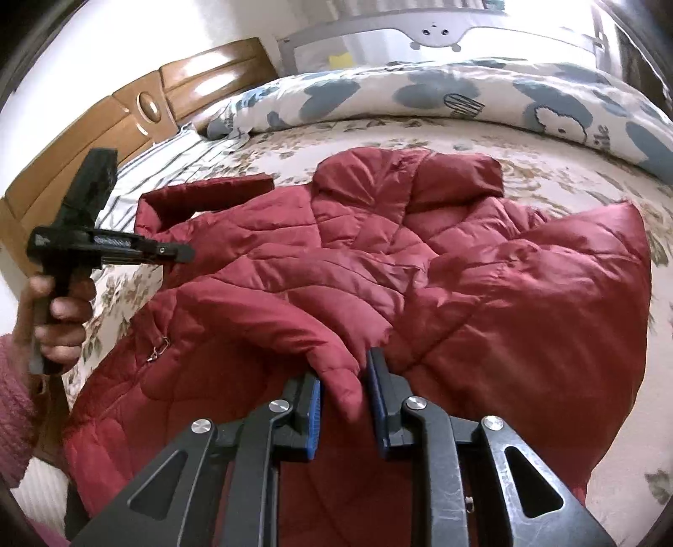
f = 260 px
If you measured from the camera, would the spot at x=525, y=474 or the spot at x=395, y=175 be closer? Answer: the spot at x=525, y=474
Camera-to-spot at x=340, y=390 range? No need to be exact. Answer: 4 in
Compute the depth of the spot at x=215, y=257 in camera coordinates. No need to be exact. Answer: 10 in
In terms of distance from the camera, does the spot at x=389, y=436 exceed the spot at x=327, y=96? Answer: nope
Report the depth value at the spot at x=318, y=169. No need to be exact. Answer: 14 in
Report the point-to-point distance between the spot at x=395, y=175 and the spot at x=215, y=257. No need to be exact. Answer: 9 in
